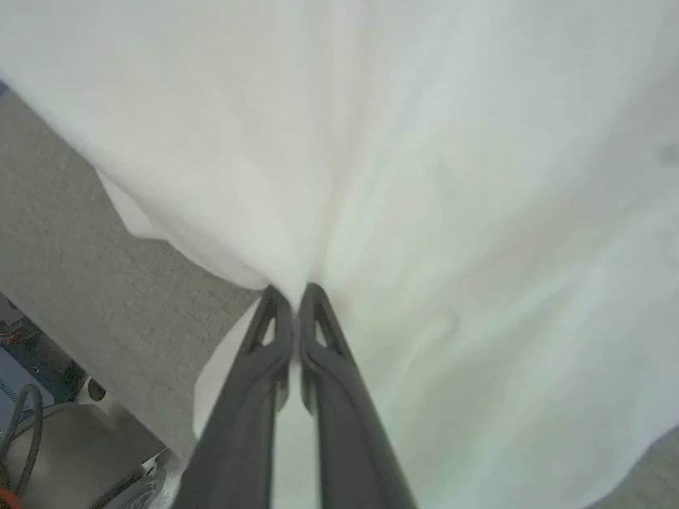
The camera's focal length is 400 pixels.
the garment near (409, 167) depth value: 12.1cm.
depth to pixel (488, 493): 12.2cm.
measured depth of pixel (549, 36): 12.2cm.
